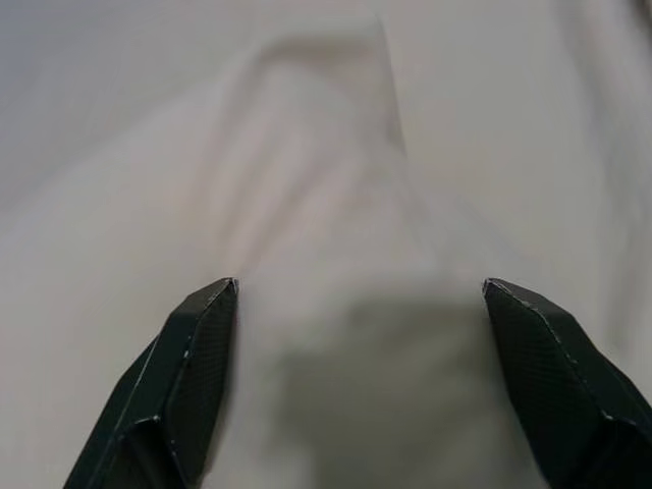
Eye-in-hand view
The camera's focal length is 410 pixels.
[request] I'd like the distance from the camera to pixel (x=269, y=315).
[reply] 4.0 in
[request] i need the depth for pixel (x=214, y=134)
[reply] 5.1 in
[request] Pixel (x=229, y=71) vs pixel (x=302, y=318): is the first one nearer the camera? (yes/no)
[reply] no
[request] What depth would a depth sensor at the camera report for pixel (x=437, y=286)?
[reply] 4.0 in
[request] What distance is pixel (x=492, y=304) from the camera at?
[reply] 4.0 in
